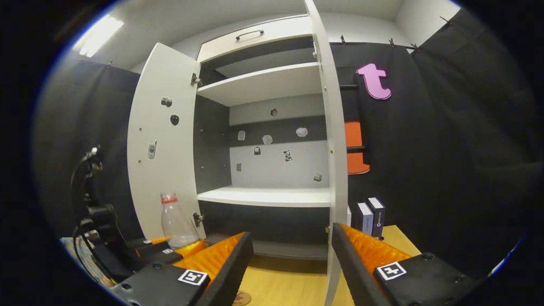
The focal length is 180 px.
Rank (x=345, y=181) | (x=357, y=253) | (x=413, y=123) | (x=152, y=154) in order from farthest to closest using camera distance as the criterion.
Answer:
(x=413, y=123) → (x=152, y=154) → (x=345, y=181) → (x=357, y=253)

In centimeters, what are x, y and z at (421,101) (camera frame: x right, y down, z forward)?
(84.8, -35.1, 65.6)

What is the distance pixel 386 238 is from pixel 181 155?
1.007 meters

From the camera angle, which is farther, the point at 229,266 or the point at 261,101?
the point at 261,101

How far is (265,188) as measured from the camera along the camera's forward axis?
28.28 inches

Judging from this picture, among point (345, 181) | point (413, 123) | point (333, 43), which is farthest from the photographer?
point (333, 43)

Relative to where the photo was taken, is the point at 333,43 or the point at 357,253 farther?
the point at 333,43

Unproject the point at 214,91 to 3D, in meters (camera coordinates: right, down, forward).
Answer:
(-0.231, -0.275, 0.616)

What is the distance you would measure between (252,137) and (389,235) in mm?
922

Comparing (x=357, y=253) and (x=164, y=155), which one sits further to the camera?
(x=164, y=155)

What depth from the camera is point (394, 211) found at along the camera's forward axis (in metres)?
0.721

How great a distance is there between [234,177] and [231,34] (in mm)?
777

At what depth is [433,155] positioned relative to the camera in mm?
631

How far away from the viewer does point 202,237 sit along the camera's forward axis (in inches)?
22.10

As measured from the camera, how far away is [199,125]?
2.067ft

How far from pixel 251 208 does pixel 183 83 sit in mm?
716

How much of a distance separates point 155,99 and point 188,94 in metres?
0.157

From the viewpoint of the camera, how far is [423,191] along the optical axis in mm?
650

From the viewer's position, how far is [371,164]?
77.7cm

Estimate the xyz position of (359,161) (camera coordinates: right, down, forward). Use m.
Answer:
(0.447, 0.048, 0.797)

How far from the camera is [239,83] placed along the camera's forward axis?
561mm

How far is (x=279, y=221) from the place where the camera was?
0.772 metres

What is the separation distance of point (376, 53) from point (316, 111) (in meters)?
0.682
